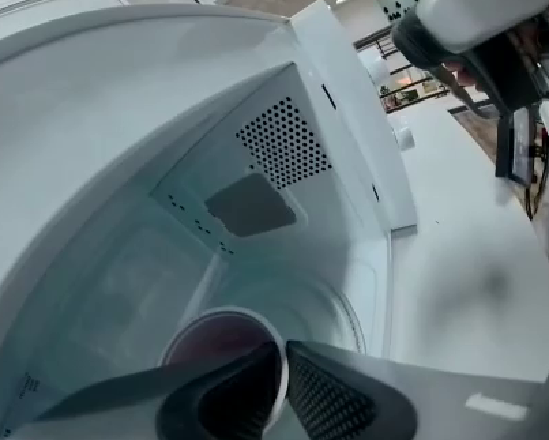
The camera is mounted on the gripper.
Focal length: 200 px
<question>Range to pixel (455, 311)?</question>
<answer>13.9 centimetres</answer>
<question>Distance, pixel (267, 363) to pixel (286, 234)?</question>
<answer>16.2 centimetres</answer>
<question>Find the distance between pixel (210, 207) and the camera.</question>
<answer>25.7 centimetres</answer>
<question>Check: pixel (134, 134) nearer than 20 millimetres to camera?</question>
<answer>nope</answer>
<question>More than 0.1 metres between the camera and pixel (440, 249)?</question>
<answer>yep</answer>
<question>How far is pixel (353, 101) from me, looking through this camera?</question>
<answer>15.7 centimetres</answer>
